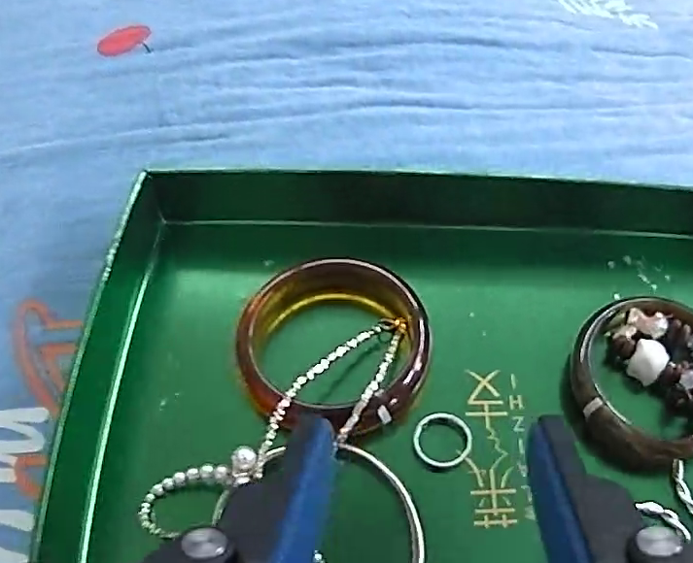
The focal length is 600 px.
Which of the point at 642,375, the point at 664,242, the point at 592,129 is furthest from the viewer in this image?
the point at 592,129

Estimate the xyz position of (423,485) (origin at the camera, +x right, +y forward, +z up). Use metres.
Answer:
(0.026, 0.200, -0.072)

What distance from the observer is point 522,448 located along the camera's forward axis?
205mm

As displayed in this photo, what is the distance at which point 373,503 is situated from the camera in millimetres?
196

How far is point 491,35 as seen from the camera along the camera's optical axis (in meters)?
0.394

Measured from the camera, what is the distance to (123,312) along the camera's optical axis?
0.237m

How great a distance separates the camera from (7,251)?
0.276 meters

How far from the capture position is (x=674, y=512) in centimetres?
18.2

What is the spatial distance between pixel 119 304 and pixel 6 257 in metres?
0.097

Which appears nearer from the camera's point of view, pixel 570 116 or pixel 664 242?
pixel 664 242

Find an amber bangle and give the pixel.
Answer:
[265,314]

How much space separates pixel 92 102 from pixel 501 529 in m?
0.338

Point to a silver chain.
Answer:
[333,362]

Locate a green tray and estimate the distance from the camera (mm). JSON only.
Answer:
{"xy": [129, 299], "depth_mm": 242}

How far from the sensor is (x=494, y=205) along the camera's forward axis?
0.853 ft

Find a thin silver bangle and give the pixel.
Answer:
(415, 542)

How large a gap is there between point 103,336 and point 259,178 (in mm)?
95

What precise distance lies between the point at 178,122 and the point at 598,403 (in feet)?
0.883

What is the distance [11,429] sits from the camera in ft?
0.712

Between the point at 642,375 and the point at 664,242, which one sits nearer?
the point at 642,375

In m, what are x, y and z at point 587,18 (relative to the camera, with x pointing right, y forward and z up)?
(0.189, 0.420, 0.214)

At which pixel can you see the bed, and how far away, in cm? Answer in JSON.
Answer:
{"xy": [343, 27], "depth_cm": 39.7}

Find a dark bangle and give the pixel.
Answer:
(635, 454)
